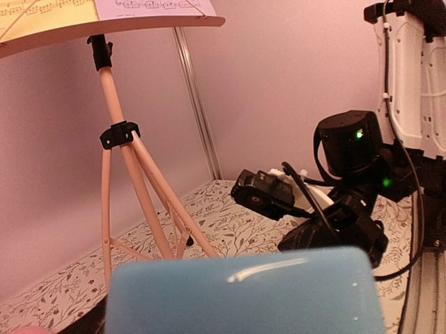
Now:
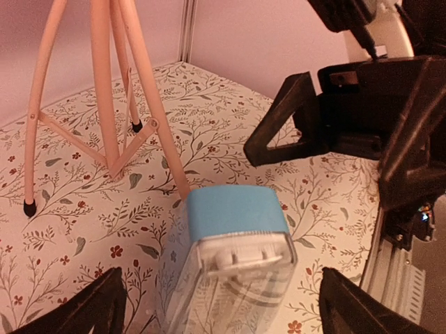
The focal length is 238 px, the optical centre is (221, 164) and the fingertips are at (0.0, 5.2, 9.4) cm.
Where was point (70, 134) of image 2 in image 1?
[135, 251]
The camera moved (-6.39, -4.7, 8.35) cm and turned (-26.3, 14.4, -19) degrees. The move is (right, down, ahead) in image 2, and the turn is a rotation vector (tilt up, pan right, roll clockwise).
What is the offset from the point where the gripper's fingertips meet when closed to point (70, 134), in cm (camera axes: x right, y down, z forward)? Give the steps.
In image 1: (135, 251)
Lens distortion: too large to triangulate
Estimated depth ≈ 24.5 cm
Right of the camera ≈ -18.2 cm
Down from the camera ≈ -3.5 cm
From the fingertips = (right, down, depth) − fingertips = (-18.2, -3.5, 24.5) − (0.0, 5.2, 9.4) = (-18.2, -8.7, 15.1) cm
Between the fingers? no
